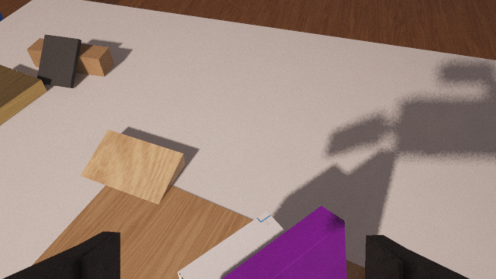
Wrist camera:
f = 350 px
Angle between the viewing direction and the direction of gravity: 43°
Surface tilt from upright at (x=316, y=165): 90°
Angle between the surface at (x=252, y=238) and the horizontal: 0°
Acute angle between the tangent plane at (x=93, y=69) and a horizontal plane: 90°
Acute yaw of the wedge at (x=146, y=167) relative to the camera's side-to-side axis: 21°
